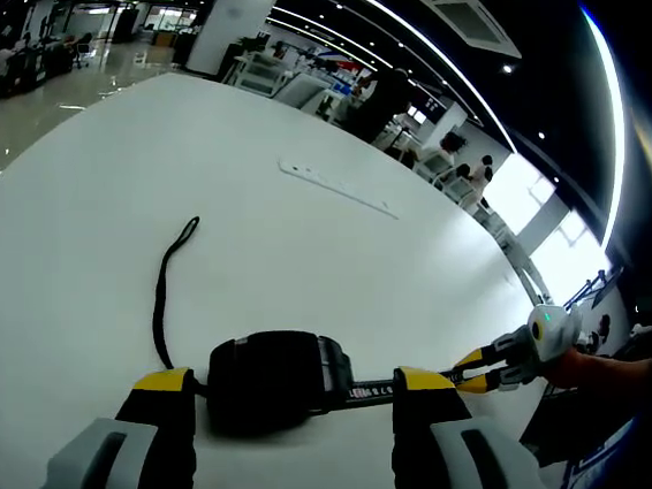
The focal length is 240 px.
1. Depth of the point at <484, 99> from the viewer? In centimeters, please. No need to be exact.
362cm
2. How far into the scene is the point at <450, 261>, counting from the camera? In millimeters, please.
578mm
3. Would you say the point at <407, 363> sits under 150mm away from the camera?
no
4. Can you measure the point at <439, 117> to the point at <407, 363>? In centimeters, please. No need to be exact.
396cm
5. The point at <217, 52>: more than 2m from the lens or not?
yes
